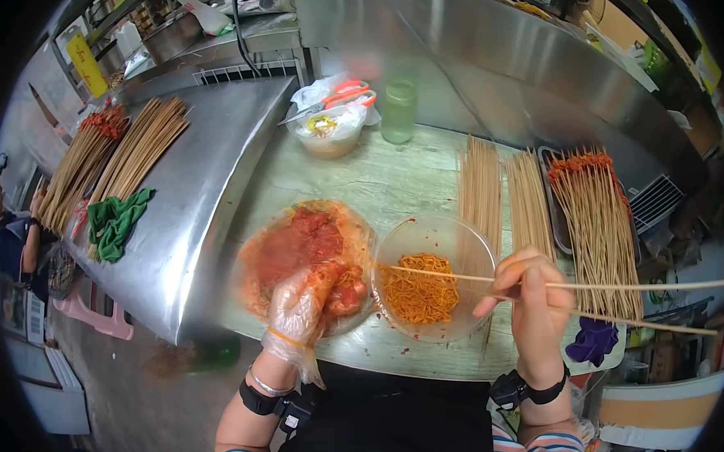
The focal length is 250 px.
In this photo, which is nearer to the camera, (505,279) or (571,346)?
(505,279)

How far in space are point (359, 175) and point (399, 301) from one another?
0.883 ft

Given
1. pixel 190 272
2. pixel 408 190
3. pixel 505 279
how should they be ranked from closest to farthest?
pixel 505 279 → pixel 190 272 → pixel 408 190

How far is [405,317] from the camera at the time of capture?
358 millimetres

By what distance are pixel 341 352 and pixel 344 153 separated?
1.274ft

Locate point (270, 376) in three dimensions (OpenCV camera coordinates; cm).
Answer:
(-10.5, 16.8, 23.3)

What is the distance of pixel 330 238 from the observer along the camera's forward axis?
40.4 cm

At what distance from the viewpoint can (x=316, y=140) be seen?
48.2 cm

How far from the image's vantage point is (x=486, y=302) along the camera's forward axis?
0.195 m

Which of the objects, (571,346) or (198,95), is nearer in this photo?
(571,346)

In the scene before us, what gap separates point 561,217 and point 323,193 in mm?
556

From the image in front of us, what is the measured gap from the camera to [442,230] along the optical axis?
1.484ft

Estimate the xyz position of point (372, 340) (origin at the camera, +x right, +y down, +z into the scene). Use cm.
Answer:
(1.6, 18.7, 38.2)

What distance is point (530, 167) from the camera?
1.633ft

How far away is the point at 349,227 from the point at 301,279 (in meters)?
0.149

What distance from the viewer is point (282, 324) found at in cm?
23.7

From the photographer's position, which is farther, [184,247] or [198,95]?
[198,95]

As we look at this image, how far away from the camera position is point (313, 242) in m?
0.401

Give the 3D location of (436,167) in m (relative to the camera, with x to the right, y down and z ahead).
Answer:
(0.160, -0.128, 0.521)

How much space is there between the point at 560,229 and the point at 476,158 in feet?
0.883

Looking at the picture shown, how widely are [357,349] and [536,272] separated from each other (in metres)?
0.311

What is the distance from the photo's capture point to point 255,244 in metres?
0.386

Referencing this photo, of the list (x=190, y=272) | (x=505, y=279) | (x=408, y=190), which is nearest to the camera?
(x=505, y=279)
